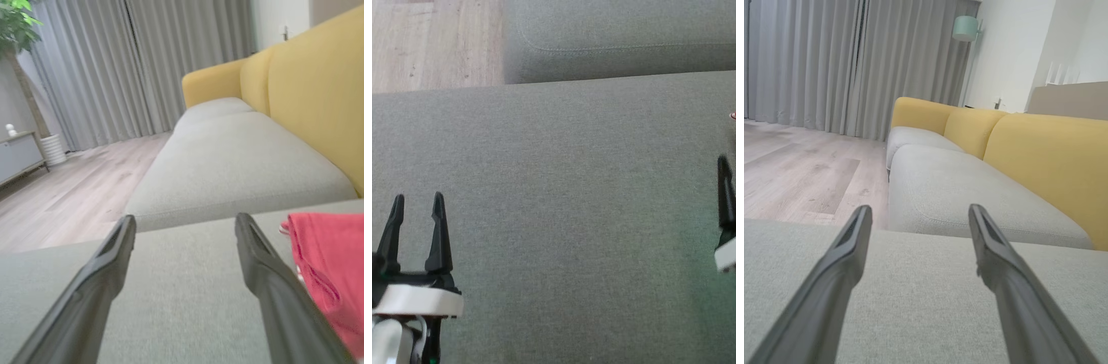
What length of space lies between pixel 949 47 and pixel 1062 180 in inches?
124.13

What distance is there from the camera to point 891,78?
11.434 feet

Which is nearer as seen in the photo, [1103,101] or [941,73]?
[1103,101]

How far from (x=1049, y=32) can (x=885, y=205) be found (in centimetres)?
164.8

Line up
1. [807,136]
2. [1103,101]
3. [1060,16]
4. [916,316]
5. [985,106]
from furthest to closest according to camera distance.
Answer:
[807,136] > [985,106] > [1060,16] > [1103,101] > [916,316]

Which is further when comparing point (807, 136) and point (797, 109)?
point (797, 109)

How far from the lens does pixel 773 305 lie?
0.226 meters

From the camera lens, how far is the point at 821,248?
0.336 m

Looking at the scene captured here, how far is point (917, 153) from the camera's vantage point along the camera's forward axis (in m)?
1.262

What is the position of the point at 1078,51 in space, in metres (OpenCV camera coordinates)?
(1.100, -0.946, 1.808)

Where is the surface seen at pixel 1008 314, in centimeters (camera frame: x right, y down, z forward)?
(2.3, 3.7, 6.7)

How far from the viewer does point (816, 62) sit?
328.2 cm

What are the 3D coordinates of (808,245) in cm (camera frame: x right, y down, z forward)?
(-16.6, 9.0, 34.0)

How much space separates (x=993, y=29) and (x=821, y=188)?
2540 millimetres

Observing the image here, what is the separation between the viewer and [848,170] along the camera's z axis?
197.5 cm

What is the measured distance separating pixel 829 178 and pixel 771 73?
2.503 m

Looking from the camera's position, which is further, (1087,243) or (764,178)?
(764,178)

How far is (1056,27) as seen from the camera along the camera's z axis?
1.751 m

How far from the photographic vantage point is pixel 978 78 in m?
2.995

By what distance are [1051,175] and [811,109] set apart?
3.369 m

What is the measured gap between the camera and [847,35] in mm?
3254

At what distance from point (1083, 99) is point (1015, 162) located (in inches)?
20.17

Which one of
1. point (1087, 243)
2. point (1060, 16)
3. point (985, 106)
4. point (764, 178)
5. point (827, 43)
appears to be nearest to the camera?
point (1087, 243)
